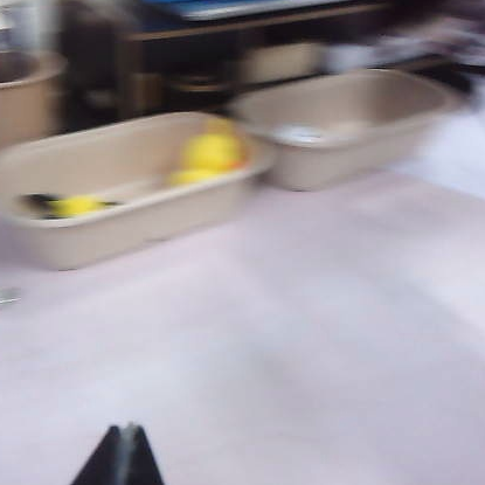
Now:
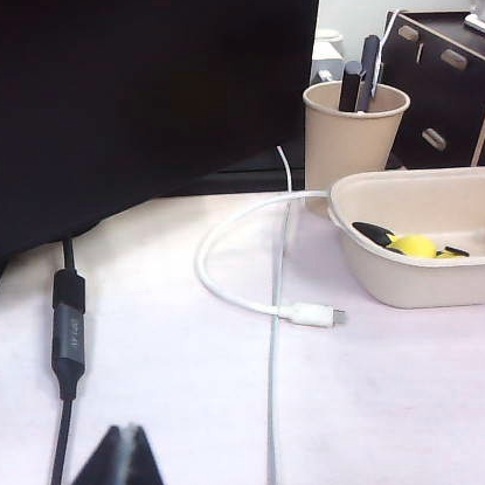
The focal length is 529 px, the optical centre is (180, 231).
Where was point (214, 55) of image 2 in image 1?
out of view
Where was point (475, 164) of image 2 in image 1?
[129, 118]
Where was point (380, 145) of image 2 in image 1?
[34, 114]
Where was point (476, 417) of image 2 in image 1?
[132, 355]
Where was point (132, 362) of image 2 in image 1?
out of view
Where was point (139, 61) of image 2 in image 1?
out of view
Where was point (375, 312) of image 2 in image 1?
[49, 280]
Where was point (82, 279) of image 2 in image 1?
out of view
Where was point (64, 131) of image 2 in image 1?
out of view
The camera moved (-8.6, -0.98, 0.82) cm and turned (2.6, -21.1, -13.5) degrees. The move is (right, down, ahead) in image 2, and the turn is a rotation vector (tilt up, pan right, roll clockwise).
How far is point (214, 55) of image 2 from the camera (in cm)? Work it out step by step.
In image 1: out of view, so can't triangulate
Depth by eye ~ 33.7 cm
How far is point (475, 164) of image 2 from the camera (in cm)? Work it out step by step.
In image 1: (129, 118)
Lens distortion: small
Without the rotation = (129, 118) rotated by (-2.6, 21.1, 13.5) degrees = (352, 153)
Parallax in x = 352 - 475 = -123 px
Pixels from centre = 352 - 180 = 172 px
Depth = (focal length * move right - pixels from centre * move ahead) / parallax = (529 * (-8.6) - 172 * 0.82) / (-123) = (-4549.4 - 141.04) / (-123) = -4690.44 / (-123) = 38.1 cm
